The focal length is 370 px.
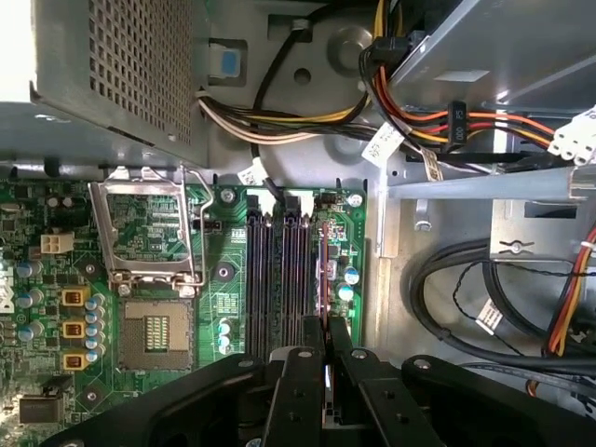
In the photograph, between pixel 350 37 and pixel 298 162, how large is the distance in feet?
0.26

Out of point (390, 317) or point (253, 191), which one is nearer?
point (253, 191)

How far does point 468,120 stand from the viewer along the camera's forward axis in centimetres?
18.8

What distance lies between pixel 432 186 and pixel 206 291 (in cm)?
13.5

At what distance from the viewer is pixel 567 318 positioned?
0.17 m

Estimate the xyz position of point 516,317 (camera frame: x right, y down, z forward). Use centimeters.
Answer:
(11.8, 4.8, 19.8)

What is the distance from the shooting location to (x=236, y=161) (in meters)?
0.21

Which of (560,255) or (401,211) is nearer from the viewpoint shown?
(560,255)

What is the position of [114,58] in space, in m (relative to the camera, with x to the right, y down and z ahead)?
(-0.047, -0.043, 0.092)

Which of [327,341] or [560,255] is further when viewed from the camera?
[560,255]

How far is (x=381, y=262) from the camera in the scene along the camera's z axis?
226mm

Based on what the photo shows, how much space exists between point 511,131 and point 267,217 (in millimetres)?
137

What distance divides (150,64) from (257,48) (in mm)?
106

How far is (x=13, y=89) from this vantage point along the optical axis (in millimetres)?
63

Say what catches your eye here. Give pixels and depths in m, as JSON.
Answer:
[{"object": "board", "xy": [223, 280], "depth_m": 0.210}, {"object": "ram", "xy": [322, 280], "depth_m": 0.203}]

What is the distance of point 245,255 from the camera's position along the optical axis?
0.21m

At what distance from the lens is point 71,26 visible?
0.239 feet

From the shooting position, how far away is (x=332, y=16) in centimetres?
21.0
